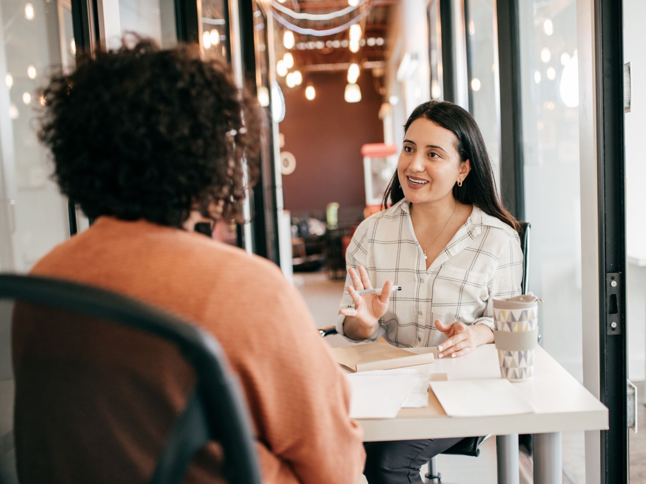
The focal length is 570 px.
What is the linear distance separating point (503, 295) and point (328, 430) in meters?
1.14

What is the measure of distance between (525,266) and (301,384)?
51.4 inches

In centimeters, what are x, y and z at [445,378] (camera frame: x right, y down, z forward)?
(28, 31, 127)

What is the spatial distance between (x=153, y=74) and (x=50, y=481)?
0.55 meters

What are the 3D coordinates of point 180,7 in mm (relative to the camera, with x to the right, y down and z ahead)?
(-846, -1396, 3460)

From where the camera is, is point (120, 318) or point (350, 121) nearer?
point (120, 318)

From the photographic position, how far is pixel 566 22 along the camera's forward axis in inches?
80.1

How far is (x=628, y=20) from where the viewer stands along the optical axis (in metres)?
1.67

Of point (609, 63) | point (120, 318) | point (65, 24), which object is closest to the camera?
point (120, 318)

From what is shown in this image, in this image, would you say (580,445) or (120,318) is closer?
(120,318)

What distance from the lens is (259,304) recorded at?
0.73m

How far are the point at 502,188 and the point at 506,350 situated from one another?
180 centimetres

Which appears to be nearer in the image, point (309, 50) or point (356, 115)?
point (309, 50)

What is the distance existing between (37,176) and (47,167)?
0.37ft

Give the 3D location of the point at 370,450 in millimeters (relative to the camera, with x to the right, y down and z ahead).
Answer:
(133, 586, 1604)

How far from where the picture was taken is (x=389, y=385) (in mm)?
1227

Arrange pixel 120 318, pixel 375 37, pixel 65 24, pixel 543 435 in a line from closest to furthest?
pixel 120 318 < pixel 543 435 < pixel 65 24 < pixel 375 37

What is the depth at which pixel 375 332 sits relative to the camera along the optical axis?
186cm

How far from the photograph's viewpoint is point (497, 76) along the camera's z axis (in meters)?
2.87

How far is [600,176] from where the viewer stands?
159cm

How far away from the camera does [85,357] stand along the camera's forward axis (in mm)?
626

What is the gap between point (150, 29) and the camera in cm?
300

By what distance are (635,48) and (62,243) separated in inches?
65.3
